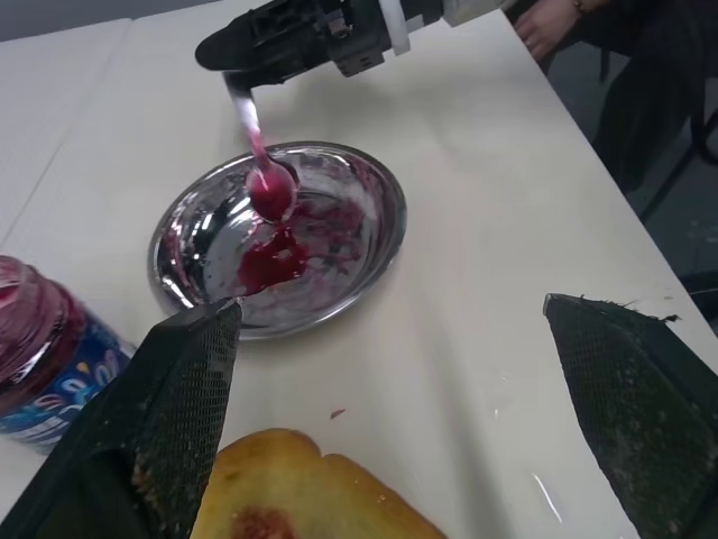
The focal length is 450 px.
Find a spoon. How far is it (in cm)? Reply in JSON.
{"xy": [270, 182], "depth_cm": 25.5}
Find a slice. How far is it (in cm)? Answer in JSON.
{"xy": [273, 489], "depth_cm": 16.1}
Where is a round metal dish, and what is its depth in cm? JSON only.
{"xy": [350, 225], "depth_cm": 25.4}
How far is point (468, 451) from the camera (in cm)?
17.6
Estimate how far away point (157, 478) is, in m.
0.062
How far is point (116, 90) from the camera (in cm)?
42.0
